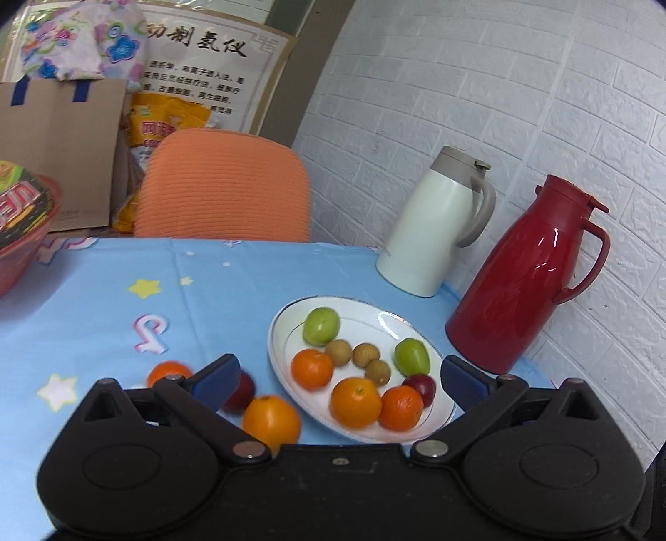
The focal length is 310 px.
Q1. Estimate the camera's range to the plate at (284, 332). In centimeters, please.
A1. about 29.9cm

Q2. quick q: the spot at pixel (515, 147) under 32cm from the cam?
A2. nope

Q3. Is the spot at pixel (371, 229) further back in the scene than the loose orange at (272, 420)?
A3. yep

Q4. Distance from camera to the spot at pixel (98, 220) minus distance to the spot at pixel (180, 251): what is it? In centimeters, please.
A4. about 19.3cm

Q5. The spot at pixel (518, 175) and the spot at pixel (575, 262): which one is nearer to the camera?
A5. the spot at pixel (575, 262)

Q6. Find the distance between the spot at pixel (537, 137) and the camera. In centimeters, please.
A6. about 41.7cm

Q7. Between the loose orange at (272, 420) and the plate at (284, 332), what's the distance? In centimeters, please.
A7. about 11.8cm

